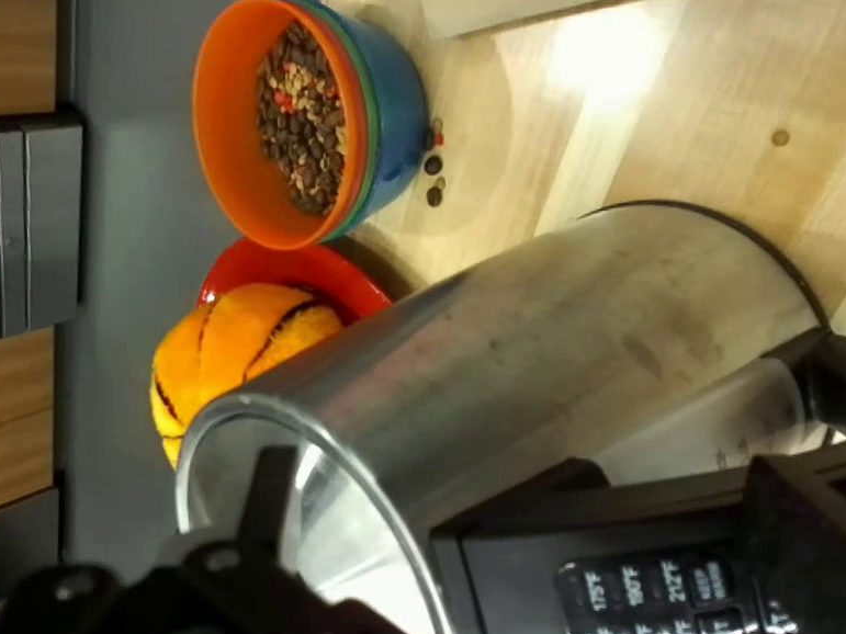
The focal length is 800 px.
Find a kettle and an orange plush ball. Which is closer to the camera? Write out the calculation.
Kettle: pixel (528, 423), depth: about 21.4 cm
Orange plush ball: pixel (264, 321), depth: about 45.6 cm
Compare the depths: 21.4 < 45.6
Closer: kettle
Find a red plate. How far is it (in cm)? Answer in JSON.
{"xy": [313, 270], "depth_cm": 48.3}
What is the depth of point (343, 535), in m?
0.202
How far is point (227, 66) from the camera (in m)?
0.442
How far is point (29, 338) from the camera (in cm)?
337.6
